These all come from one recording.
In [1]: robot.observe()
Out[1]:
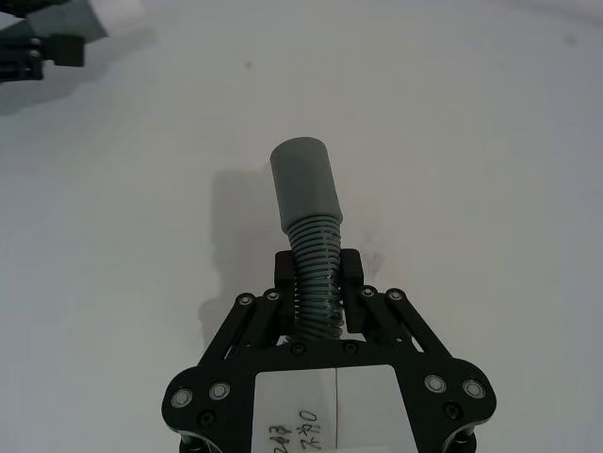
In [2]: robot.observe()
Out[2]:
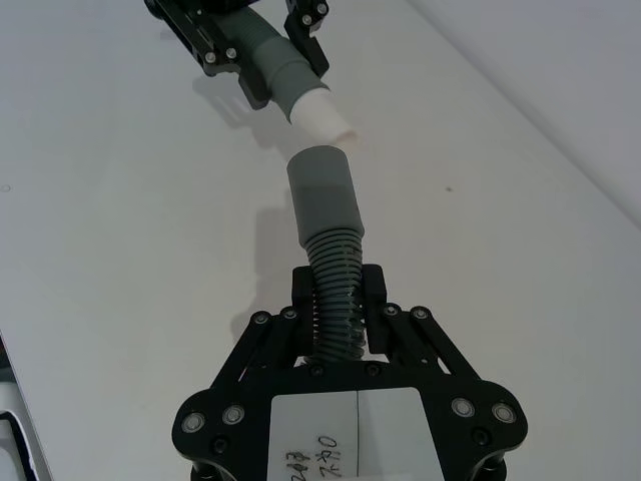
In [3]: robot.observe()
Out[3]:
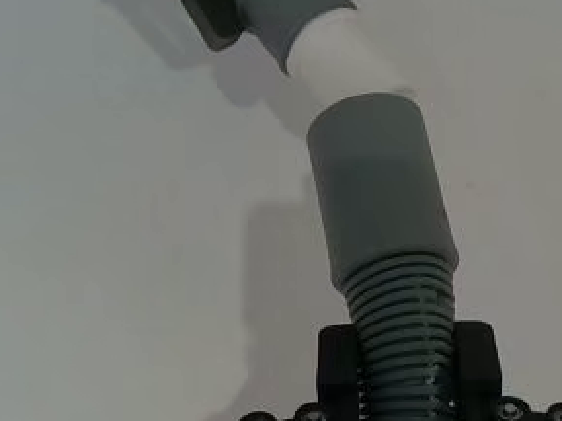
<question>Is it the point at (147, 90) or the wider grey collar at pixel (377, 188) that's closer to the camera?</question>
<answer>The wider grey collar at pixel (377, 188)</answer>
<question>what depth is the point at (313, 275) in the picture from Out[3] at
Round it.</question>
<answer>0.24 m</answer>
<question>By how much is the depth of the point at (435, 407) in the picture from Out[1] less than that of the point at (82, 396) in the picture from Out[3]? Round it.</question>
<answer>0.12 m</answer>
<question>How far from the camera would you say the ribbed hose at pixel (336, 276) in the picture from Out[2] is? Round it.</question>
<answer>0.16 m</answer>
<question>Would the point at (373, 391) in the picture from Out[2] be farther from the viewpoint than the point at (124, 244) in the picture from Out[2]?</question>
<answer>No</answer>
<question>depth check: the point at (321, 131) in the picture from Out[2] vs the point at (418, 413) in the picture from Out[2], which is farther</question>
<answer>The point at (321, 131) in the picture from Out[2]</answer>
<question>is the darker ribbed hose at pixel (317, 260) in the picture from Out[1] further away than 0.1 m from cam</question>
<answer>Yes</answer>
